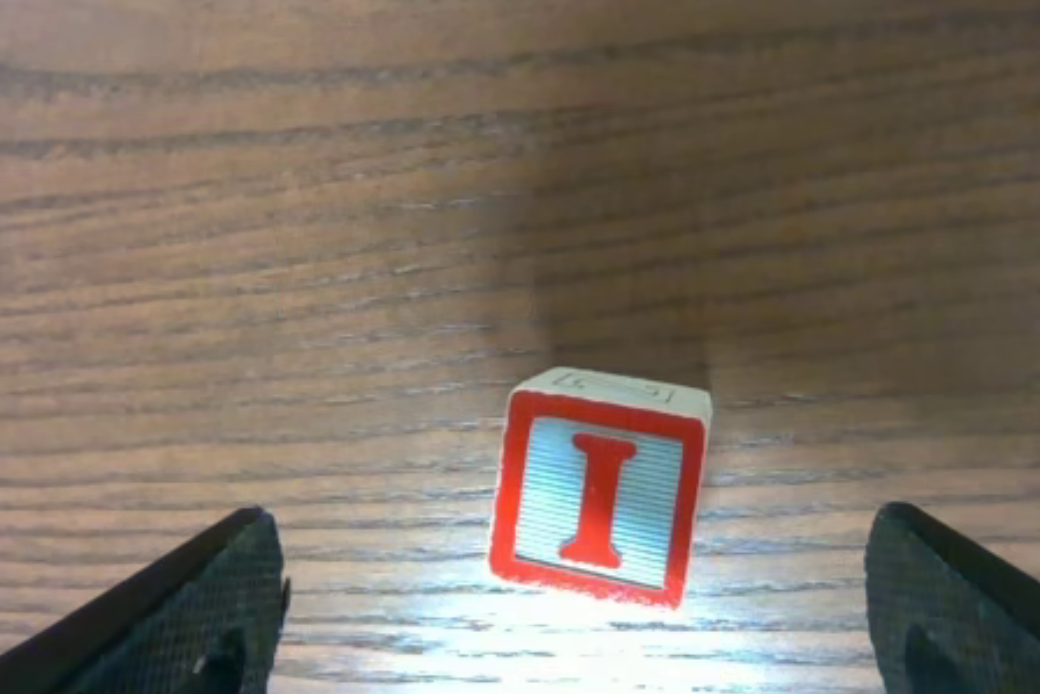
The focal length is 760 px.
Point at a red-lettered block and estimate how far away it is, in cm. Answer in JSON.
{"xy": [604, 435], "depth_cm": 10.6}
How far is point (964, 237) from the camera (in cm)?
12.9
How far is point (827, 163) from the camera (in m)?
0.13
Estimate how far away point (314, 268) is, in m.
0.15
